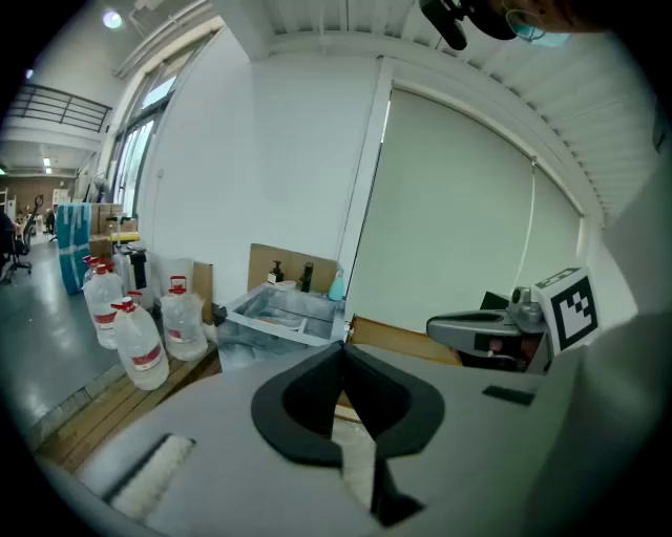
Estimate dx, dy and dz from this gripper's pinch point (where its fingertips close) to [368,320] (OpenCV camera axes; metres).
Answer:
(0.190, 0.294, 0.893)

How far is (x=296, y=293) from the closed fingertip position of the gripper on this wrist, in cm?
81.3

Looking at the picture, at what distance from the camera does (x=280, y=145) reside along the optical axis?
34.19 inches

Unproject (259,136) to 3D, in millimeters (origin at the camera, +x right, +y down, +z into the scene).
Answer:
(-550, -926, 862)

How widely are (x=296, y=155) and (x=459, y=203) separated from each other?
125.0 centimetres

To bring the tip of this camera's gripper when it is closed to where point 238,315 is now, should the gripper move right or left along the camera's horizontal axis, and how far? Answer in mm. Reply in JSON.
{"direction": "left", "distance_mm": 396}

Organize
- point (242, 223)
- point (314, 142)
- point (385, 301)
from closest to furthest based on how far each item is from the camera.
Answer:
point (314, 142) → point (242, 223) → point (385, 301)

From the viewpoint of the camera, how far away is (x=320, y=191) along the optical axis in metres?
0.91

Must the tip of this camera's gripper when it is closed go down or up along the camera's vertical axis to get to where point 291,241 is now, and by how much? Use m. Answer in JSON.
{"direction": "up", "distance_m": 0.221}

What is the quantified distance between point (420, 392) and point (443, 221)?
1344mm

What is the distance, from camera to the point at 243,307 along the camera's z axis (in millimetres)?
643

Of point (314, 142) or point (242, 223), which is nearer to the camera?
point (314, 142)

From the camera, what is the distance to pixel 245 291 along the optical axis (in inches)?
42.87

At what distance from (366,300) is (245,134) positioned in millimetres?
1593

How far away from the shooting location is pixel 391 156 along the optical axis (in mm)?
1000

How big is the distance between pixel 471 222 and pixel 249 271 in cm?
176.2

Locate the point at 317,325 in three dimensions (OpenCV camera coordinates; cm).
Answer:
(-11.0, 31.6, 82.7)

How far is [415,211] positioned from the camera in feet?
3.51

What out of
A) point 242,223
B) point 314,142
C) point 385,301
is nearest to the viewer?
point 314,142

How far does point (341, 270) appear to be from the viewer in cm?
87.4

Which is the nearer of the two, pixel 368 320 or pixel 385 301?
pixel 368 320

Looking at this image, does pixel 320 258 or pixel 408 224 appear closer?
pixel 320 258

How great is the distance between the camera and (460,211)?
1.03m

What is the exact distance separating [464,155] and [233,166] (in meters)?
1.80

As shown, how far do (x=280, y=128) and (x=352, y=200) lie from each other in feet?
2.41

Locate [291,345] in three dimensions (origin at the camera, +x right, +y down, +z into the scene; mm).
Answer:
(-159, 267, 499)

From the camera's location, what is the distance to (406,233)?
43.69 inches
